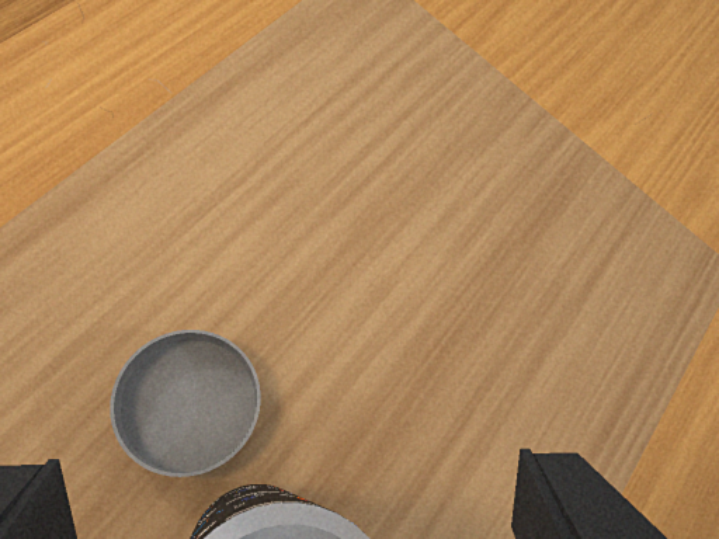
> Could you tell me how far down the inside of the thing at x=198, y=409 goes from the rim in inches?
0.6
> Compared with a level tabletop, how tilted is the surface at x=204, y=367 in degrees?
0
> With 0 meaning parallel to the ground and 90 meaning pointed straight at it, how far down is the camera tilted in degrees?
67
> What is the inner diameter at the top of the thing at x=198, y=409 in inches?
2.2
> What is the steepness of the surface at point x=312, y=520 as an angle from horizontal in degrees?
43
